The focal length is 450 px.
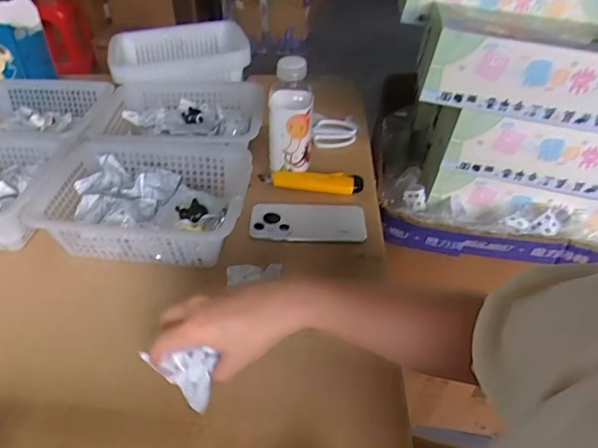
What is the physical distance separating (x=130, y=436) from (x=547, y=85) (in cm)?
66.0

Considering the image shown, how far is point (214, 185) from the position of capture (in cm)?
67.1

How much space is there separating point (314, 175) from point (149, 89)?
36.2 centimetres

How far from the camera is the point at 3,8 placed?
2.941 ft

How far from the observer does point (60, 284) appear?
0.55m

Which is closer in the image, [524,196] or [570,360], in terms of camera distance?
[570,360]

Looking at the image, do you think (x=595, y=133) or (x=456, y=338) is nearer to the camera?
(x=456, y=338)

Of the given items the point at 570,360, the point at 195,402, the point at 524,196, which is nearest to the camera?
the point at 570,360

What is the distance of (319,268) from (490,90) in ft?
1.09

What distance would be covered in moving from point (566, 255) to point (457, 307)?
386 millimetres

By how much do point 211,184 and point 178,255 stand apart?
6.10 inches

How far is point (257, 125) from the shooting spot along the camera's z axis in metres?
0.71

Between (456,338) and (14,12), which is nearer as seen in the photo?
(456,338)

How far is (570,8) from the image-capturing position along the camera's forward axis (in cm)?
82.1

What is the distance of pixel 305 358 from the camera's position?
473mm

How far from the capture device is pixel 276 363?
464mm

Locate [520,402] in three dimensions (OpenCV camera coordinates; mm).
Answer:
(155, 127, 339)

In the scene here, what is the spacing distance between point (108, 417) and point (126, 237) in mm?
206

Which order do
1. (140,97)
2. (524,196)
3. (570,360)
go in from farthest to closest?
1. (140,97)
2. (524,196)
3. (570,360)

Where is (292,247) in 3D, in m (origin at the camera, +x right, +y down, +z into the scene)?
(-0.011, 0.032, 0.630)

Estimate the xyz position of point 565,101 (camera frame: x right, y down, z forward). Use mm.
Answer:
(348, -162, 649)

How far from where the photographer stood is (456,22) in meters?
0.66

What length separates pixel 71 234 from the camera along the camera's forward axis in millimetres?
533
